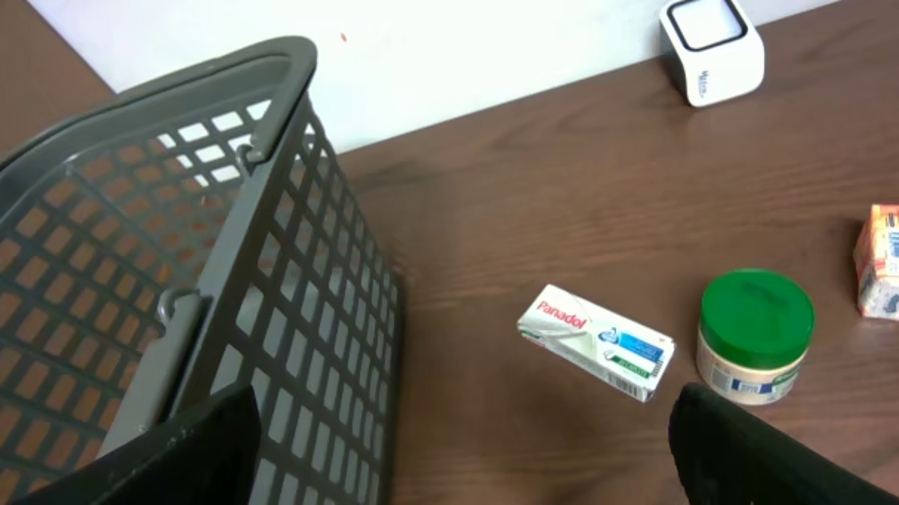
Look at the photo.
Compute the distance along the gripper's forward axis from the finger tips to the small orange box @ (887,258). Approximately 22.9 cm.
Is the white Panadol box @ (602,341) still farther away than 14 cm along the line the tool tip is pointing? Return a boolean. true
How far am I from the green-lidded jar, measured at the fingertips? Looks like 28.3 cm.
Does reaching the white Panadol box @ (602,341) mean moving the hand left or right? Going by the photo, right.
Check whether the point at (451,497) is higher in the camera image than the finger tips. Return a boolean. False.
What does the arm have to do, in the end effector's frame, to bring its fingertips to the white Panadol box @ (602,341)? Go 11.0 cm right, 17.3 cm down and 24.1 cm forward.
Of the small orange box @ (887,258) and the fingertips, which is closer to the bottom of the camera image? The fingertips are closer to the bottom edge than the small orange box @ (887,258).
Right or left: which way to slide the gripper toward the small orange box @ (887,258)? Right, no doubt.
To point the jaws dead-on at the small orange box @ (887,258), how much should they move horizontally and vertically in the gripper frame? The in-plane displacement from the gripper axis to the small orange box @ (887,258) amounts to 30.2 cm right and 9.0 cm down.
